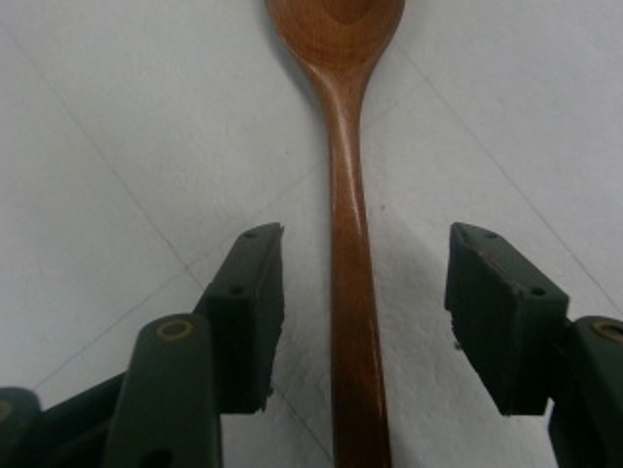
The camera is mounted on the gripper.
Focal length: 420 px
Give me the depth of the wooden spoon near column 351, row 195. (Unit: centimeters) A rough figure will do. 12 centimetres
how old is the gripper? can't tell from the photo
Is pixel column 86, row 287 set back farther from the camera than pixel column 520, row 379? Yes
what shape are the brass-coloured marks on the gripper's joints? they're shaped like round rings.
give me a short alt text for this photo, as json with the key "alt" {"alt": "a brown wooden spoon lying on a white surface with faint lines"}
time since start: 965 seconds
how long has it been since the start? it's been 965 seconds since the start.
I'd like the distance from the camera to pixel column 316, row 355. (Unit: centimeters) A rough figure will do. 13 centimetres
